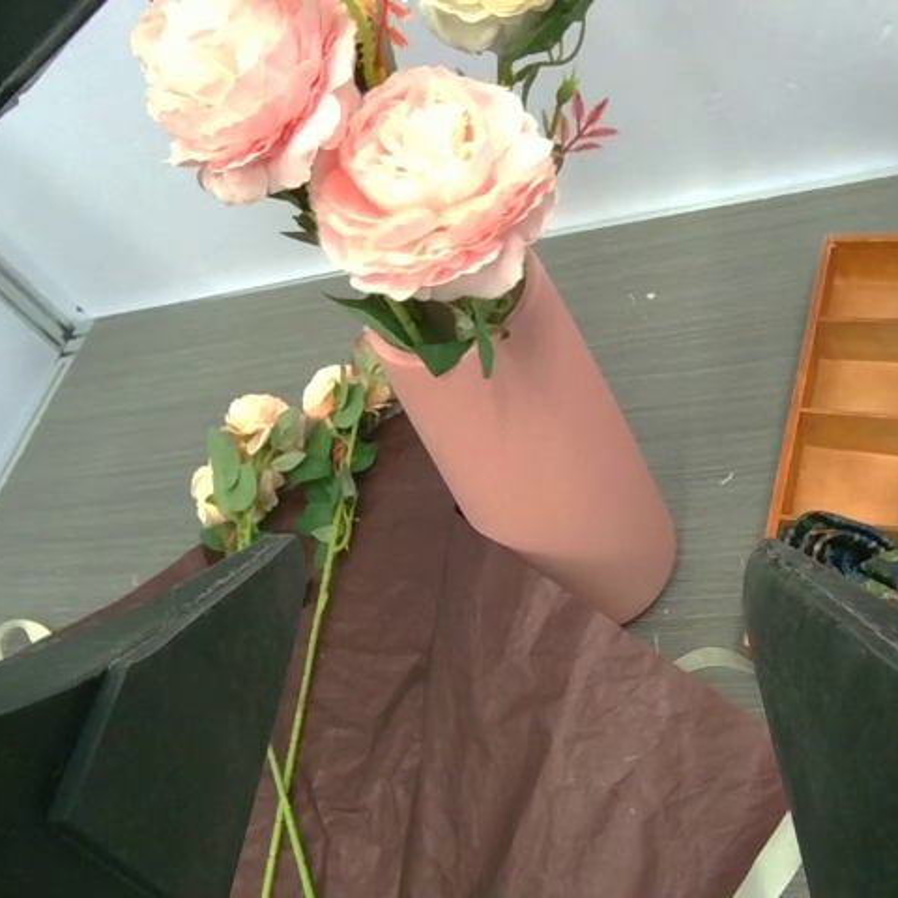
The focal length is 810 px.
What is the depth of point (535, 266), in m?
0.37
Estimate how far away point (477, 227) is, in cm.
24.7
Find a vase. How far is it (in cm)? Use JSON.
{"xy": [522, 431], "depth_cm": 39.2}
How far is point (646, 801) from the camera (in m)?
0.39
